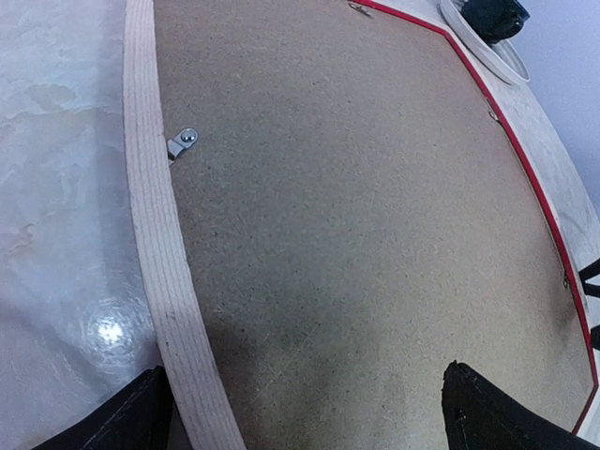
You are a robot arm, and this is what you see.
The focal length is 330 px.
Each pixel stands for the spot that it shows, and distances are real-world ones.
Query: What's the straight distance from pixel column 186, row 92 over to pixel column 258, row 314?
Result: 10.9 cm
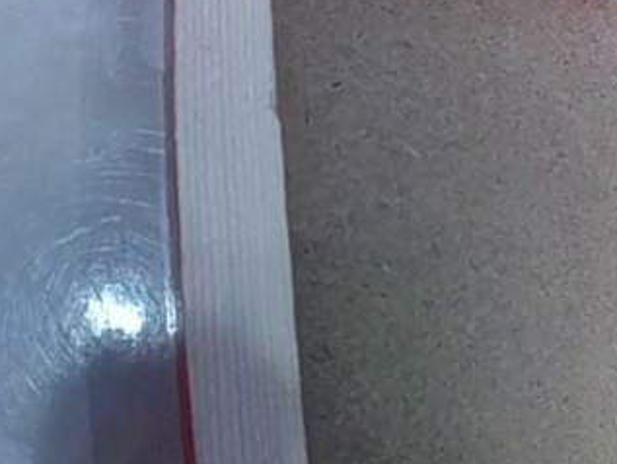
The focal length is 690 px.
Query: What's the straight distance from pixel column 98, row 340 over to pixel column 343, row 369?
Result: 4.0 cm
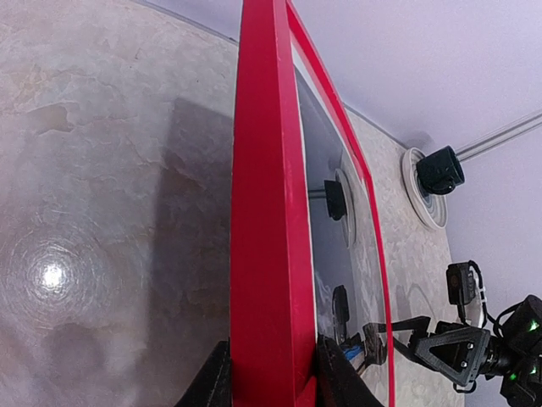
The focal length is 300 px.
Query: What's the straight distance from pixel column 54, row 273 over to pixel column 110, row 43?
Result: 22.3 cm
